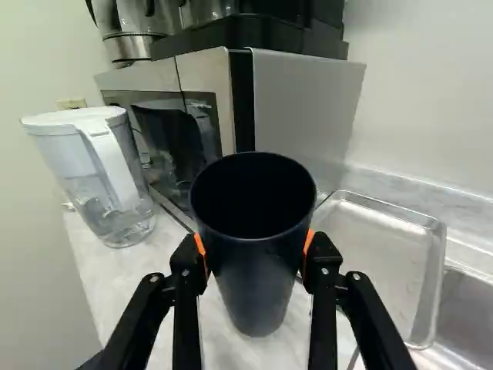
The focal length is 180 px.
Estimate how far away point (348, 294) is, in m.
0.113
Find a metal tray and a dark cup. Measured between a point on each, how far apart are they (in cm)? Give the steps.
Metal tray: pixel (377, 263), depth ≈ 33.4 cm
Dark cup: pixel (258, 286), depth ≈ 11.1 cm
Difference across the image ≈ 23.6 cm
Depth difference = 33.4 − 11.1 = 22.3 cm
Straight-line distance = √(difference across the image² + depth difference²) = √(23.6² + 22.3²) = 32.5 cm
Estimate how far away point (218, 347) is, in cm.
23.5
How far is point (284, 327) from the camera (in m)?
0.253
